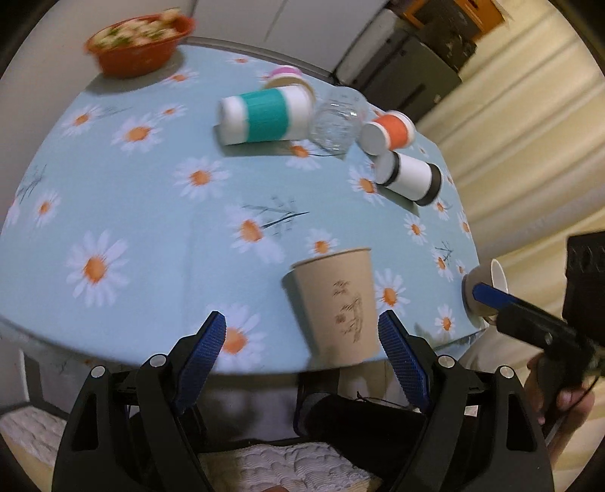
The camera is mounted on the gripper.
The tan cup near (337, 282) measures 5.8 centimeters across.
